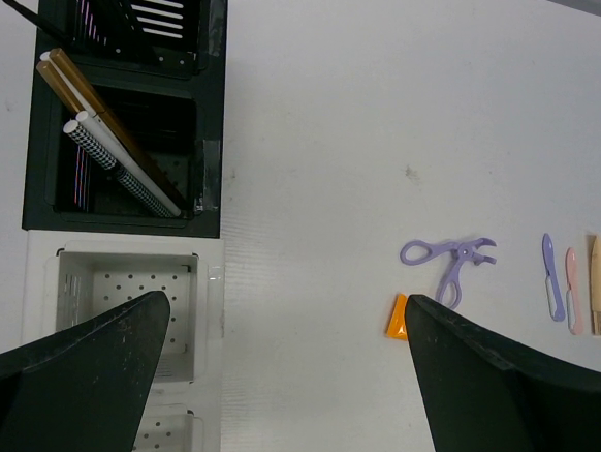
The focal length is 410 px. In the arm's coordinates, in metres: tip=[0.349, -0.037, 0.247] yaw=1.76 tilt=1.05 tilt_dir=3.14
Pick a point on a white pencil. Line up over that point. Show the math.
White pencil: at (84, 118)
Going straight down, the gripper lands at: (216, 304)
Offset right in the picture: about -0.091 m
Offset up in the picture: about 0.102 m
Picture right, in the arm's axes = (cos(yaw), sin(yaw)) = (cos(1.76), sin(1.76)) = (-0.188, 0.982)
Picture up, in the arm's axes = (-sin(yaw), cos(yaw)) = (-0.982, -0.188)
Move = offset right * picture right + offset up * picture up = -0.091 * (-0.188, 0.982) + 0.102 * (-0.982, -0.188) = (-0.083, -0.109) m
New position = tip + move = (0.349, -0.037) + (-0.083, -0.109) = (0.266, -0.146) m
Length of the move = sqrt((-0.083)^2 + (-0.109)^2) = 0.137 m
Lined up before the move (within 0.02 m)? 0.137 >= 0.02, so no
